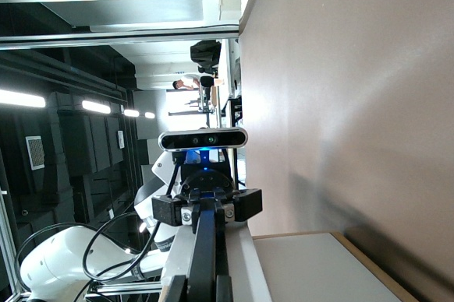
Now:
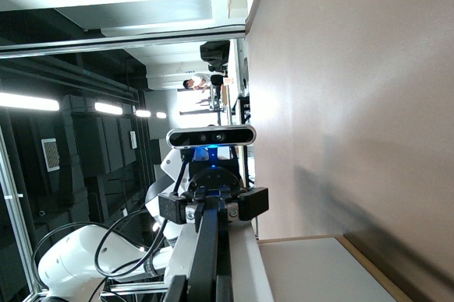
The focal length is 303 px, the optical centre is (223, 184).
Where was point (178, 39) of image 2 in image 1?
[170, 37]
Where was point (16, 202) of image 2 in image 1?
[0, 200]
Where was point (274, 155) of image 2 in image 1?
[266, 155]
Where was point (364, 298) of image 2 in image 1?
[365, 296]
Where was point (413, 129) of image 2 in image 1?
[415, 128]
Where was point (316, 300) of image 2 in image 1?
[317, 298]
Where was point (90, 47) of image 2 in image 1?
[78, 42]
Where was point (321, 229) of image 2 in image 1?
[315, 227]
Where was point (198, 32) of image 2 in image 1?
[189, 30]
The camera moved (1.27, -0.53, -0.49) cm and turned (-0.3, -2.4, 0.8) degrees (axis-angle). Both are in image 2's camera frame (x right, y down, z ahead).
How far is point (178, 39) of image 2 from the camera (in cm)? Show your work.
Match in image 1: (170, 37)
Lens distortion: small
Without the rotation = (170, 37) rotated by (0.3, 2.4, -0.8) degrees = (181, 37)
Parallax in x = 181 - 178 = 3 px, too small to triangulate
Depth by eye: about 124.9 cm
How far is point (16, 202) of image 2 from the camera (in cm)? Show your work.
Match in image 1: (0, 200)
Lens distortion: small
Without the rotation = (0, 200) rotated by (0.3, 2.4, -0.8) degrees = (19, 201)
Parallax in x = 19 - 16 = 3 px, too small to triangulate
Depth by eye: about 136.0 cm
